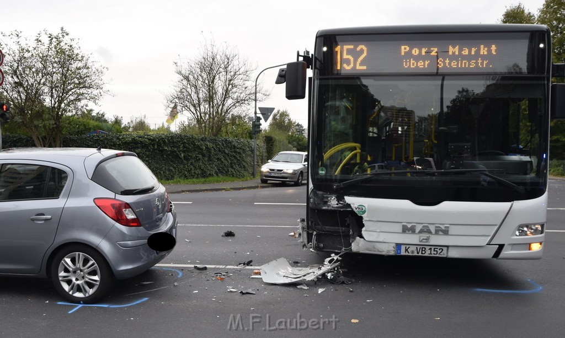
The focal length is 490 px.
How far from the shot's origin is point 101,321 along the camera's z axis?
4562 millimetres

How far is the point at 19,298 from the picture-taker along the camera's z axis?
17.1 ft

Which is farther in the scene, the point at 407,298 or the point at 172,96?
the point at 172,96

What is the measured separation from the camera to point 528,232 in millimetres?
5484

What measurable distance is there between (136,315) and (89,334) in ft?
1.84

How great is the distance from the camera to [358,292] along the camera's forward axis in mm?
5574

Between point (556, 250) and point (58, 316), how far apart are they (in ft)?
24.3

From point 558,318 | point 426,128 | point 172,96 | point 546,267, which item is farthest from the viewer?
point 172,96

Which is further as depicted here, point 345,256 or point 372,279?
point 345,256

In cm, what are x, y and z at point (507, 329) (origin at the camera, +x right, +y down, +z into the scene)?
(205, 146, 448)

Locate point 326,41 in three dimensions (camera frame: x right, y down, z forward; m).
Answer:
(0.52, -1.52, 5.82)

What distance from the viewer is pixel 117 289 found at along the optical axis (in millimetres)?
5594

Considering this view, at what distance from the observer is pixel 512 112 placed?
5543mm

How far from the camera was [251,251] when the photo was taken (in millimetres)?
7691

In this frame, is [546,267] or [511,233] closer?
[511,233]

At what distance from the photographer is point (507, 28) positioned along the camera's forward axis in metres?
5.55

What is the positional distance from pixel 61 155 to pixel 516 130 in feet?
16.4

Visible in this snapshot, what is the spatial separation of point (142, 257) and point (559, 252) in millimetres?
6551

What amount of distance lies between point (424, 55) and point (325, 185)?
6.17 ft

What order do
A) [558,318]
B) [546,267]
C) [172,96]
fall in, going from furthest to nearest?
1. [172,96]
2. [546,267]
3. [558,318]

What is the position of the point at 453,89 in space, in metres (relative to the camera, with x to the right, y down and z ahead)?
(1.95, -0.91, 5.62)

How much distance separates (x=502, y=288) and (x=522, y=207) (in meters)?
1.08

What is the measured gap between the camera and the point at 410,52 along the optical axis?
5.69 m
